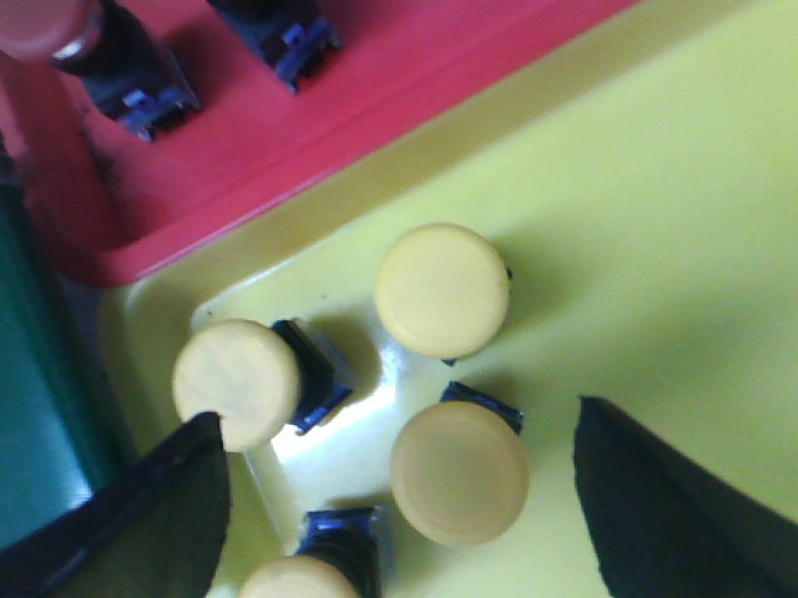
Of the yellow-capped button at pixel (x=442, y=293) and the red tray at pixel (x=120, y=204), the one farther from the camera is the red tray.
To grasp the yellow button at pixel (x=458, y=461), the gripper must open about 3.7 cm.
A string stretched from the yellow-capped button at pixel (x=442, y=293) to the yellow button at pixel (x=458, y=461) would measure 4.6 cm.
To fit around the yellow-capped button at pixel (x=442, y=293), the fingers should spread 3.8 cm.
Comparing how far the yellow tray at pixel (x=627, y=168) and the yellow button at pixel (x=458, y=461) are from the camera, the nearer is the yellow button.
